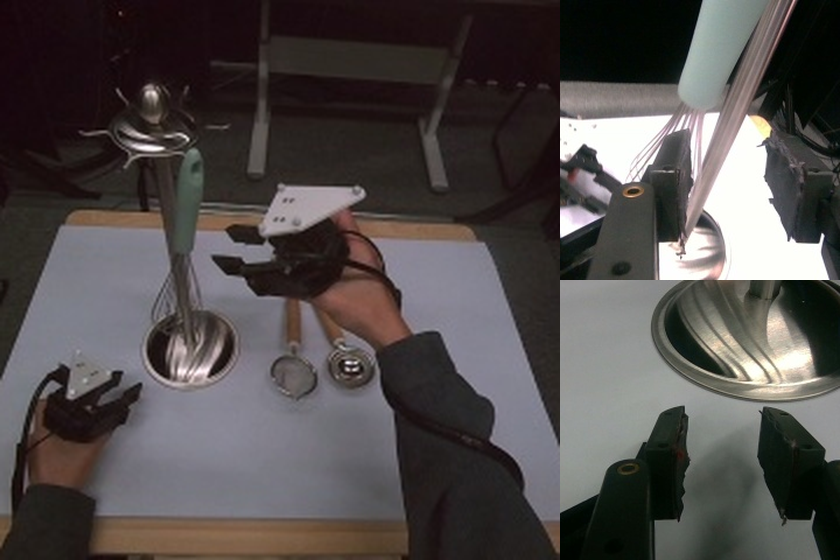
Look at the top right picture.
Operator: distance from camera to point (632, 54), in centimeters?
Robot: 129.4 centimeters.
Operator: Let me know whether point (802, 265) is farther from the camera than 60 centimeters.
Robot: No.
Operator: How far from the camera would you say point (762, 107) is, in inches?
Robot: 64.9 inches.
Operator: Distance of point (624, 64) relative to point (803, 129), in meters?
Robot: 1.089 meters.
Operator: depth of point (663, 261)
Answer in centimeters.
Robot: 32.7 centimeters.
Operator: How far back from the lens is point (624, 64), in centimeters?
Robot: 132.7 centimeters.
